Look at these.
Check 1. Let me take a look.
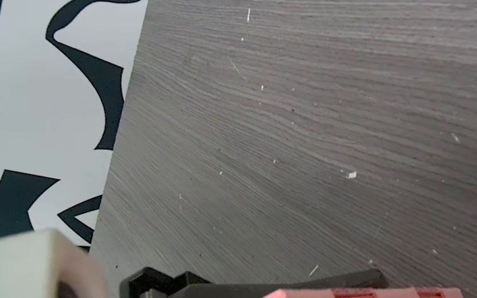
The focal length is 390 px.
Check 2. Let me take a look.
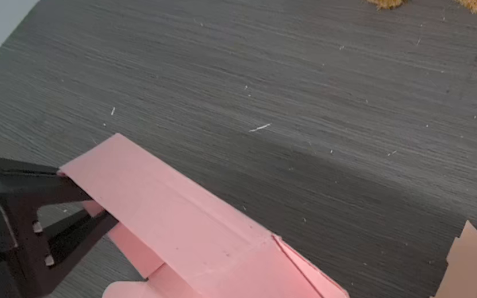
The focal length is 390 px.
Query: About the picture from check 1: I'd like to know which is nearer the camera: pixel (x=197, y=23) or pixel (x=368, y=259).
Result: pixel (x=368, y=259)
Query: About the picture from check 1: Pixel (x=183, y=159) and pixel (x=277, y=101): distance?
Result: Just about 5.5 inches.
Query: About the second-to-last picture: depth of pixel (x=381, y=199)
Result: Close to 7.4 inches.
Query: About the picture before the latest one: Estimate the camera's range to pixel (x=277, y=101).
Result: Close to 11.0 inches.
